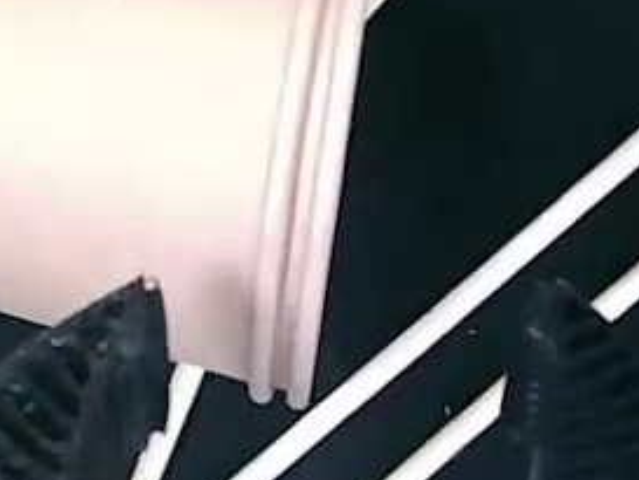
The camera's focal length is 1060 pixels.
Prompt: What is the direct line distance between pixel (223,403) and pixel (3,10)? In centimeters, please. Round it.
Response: 10 cm.

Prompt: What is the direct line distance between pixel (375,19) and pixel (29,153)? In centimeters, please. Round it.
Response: 9 cm.

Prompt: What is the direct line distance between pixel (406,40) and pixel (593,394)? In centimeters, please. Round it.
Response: 12 cm.

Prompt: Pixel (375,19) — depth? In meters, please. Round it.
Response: 0.21 m.

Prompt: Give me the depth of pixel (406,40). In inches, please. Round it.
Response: 9 in.

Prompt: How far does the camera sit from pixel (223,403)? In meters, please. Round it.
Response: 0.22 m.

